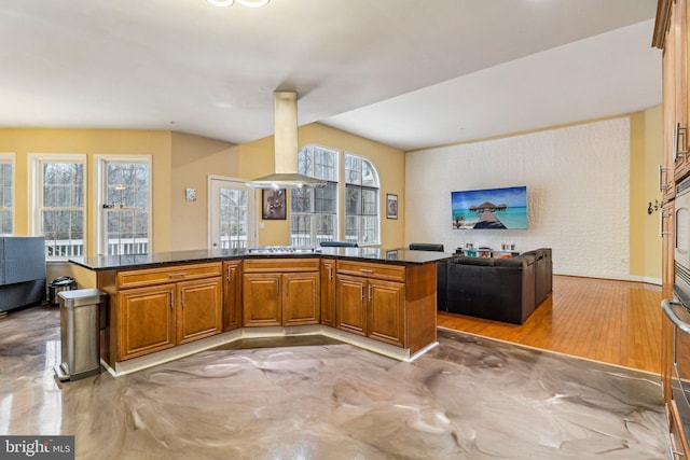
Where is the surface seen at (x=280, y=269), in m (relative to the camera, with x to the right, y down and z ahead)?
(-0.68, 0.42, 3.44)

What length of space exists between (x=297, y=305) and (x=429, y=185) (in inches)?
274

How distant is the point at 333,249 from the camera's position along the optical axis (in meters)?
3.99

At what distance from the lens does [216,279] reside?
3205 millimetres

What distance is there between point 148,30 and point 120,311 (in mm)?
2216

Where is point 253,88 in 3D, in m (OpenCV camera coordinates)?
(-1.01, -1.57, 3.62)

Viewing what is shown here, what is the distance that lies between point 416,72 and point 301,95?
1.36m

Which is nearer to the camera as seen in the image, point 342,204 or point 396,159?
point 342,204

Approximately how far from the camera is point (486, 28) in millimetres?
2502

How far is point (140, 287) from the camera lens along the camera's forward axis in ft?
8.86

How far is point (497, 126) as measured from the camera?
287 inches

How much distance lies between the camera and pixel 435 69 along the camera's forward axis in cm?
319

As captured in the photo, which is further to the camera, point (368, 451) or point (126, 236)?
point (126, 236)

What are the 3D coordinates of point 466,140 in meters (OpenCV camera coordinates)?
(3.20, -2.36, 8.61)

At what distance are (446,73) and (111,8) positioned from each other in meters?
2.83

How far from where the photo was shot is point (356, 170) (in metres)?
8.31

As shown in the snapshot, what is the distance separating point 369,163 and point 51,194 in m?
6.47

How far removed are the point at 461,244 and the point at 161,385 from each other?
789cm

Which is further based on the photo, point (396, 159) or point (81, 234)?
point (396, 159)

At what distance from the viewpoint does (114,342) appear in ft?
8.64

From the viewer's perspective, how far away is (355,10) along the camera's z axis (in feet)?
7.61

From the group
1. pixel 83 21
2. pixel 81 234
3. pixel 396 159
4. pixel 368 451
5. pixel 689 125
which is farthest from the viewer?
pixel 396 159

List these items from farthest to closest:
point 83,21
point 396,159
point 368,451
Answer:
point 396,159 → point 83,21 → point 368,451
